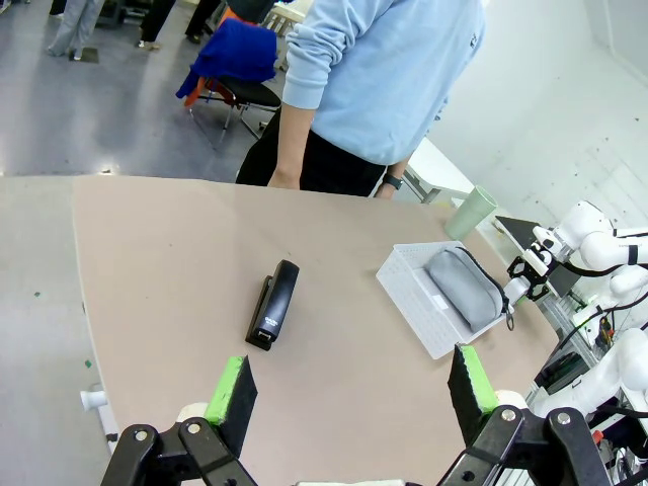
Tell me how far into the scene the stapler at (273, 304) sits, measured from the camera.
approx. 0.440 m
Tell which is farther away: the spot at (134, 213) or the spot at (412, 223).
the spot at (412, 223)
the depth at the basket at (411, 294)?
approx. 0.620 m
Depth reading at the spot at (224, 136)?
approx. 2.509 m
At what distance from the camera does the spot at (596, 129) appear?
approx. 2.408 m
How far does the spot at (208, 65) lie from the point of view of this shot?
approx. 2.186 m
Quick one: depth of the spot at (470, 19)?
approx. 0.717 m
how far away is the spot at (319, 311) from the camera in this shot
approx. 0.537 m
